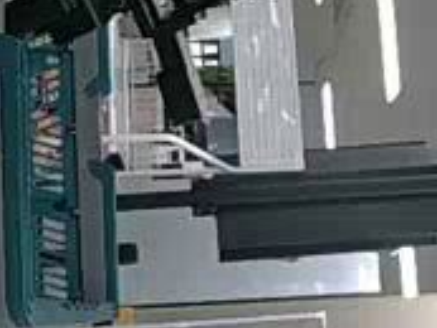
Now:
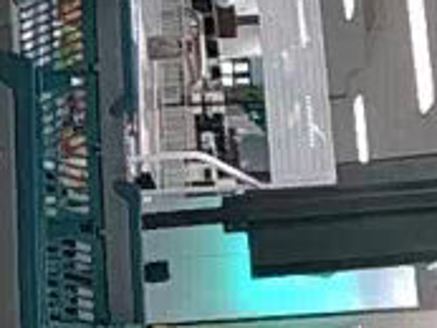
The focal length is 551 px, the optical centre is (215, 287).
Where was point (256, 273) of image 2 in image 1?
[224, 257]
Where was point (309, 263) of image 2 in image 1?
[276, 248]
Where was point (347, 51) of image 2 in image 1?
[315, 38]
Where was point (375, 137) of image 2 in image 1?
[342, 124]
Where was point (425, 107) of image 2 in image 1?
[391, 96]
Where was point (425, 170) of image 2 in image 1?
[390, 158]
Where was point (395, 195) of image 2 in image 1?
[360, 182]
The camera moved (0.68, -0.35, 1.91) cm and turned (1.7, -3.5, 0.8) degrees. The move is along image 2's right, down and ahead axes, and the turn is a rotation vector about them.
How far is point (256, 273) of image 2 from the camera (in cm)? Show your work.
Same point in image 1: (224, 257)
Lens distortion: small
With the camera's turn undone = (224, 257) rotated by (-1.7, 3.5, -0.8) degrees = (257, 273)
Shift in x = 257 − 256 = 1 px, too small to triangulate
Depth ≈ 172.5 cm
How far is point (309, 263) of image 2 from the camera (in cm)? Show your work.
Same point in image 1: (276, 248)
Lens distortion: small
With the camera's turn undone = (276, 248) rotated by (-1.7, 3.5, -0.8) degrees = (310, 263)
Shift in x = 310 − 309 = 1 px, too small to triangulate
Depth ≈ 169.1 cm
